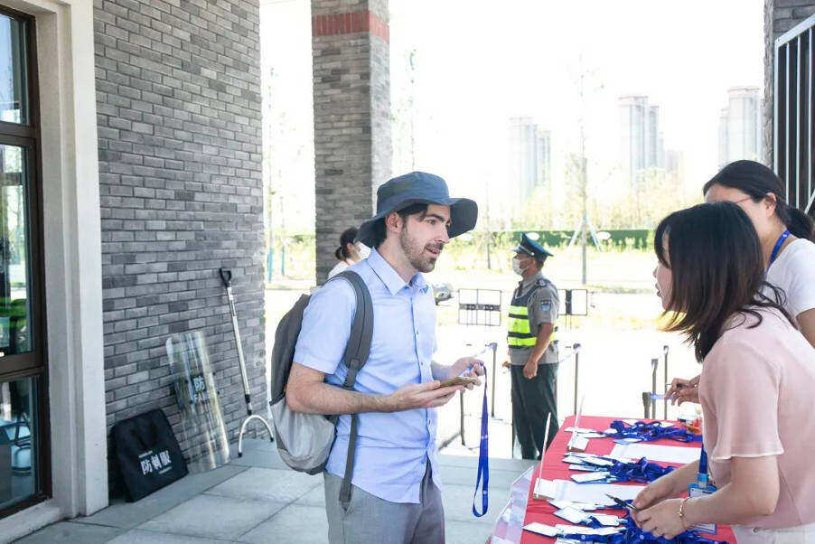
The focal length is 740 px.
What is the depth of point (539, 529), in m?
2.445
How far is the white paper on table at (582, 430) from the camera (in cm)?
377.5
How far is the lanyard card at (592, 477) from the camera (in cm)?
299.2
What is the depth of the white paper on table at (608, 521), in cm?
247.9
